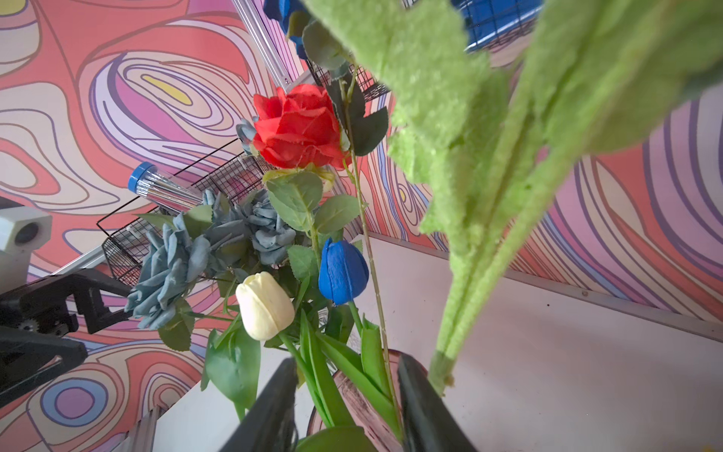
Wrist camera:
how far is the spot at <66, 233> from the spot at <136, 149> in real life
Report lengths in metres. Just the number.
0.214
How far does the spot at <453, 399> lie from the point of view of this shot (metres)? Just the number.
0.354
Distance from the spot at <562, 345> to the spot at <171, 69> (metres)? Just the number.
0.889
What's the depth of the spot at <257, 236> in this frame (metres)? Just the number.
0.266
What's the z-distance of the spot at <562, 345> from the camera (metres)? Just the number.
0.344
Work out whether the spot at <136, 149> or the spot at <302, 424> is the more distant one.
spot at <136, 149>
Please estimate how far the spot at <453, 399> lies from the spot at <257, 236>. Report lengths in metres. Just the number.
0.336
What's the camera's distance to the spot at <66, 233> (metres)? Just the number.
0.528
